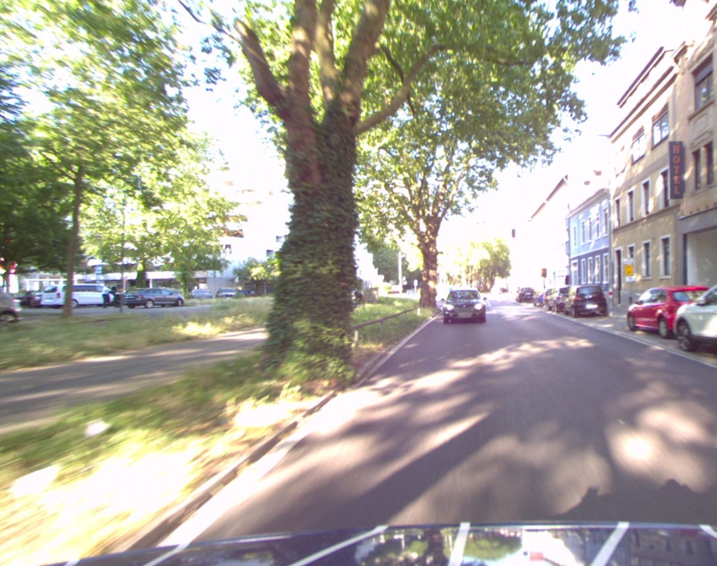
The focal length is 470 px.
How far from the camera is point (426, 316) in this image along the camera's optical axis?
2238 cm

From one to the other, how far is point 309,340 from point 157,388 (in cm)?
206

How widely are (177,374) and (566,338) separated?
1005 cm

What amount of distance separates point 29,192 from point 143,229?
21.1 meters

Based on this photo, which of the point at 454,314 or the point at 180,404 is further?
the point at 454,314

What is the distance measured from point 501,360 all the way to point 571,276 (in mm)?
36598

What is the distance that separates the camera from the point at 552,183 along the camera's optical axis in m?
54.1

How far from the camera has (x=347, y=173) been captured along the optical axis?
8.12m

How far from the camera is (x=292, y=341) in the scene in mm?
7555

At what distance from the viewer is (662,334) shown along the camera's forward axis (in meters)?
11.3

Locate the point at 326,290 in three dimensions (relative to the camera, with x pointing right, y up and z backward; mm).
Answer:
(-406, -132, -7707)

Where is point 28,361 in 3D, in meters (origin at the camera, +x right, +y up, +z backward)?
(-5.28, -1.33, -9.32)

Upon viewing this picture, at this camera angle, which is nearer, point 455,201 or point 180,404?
point 180,404

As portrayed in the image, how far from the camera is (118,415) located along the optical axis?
19.8ft

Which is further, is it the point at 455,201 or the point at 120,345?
the point at 455,201

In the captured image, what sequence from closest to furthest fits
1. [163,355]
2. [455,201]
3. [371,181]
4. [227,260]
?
[163,355] < [371,181] < [455,201] < [227,260]

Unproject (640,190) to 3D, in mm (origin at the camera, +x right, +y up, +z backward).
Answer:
(15665, 5150, -23167)

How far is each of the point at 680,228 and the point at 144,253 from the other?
45.7 m

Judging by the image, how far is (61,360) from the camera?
9763mm

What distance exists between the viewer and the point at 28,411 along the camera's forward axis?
6.52 meters

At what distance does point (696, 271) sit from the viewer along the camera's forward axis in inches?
690

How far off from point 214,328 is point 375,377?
7.74m

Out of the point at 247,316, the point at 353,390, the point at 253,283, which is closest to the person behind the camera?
the point at 353,390
